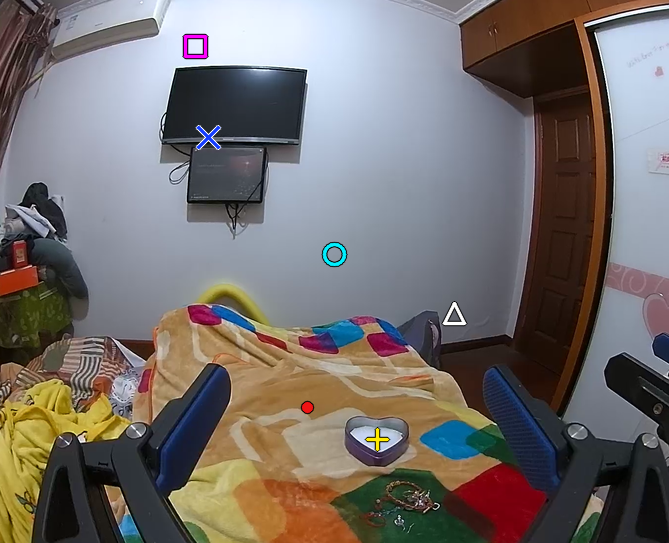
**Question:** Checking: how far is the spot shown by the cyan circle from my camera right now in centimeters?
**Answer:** 166

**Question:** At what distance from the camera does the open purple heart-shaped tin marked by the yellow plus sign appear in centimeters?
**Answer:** 41

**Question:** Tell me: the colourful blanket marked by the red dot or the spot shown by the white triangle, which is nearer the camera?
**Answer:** colourful blanket marked by the red dot

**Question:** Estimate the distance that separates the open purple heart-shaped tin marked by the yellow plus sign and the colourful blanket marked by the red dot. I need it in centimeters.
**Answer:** 14

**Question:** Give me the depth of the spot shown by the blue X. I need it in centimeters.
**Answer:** 130

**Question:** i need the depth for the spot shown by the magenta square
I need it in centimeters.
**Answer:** 121

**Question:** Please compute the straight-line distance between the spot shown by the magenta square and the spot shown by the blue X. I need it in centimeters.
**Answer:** 63

